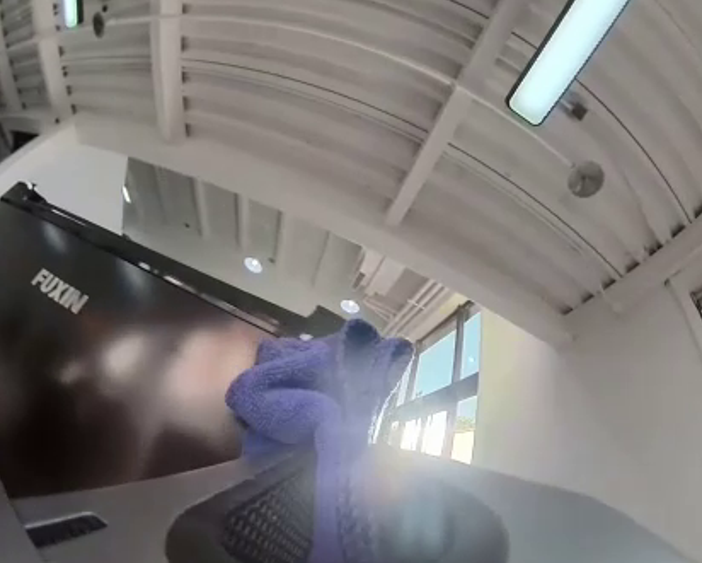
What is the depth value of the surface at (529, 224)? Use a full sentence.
The surface at (529, 224) has a depth from the camera of 1711 millimeters.

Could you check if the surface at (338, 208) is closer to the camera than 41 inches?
Nope.

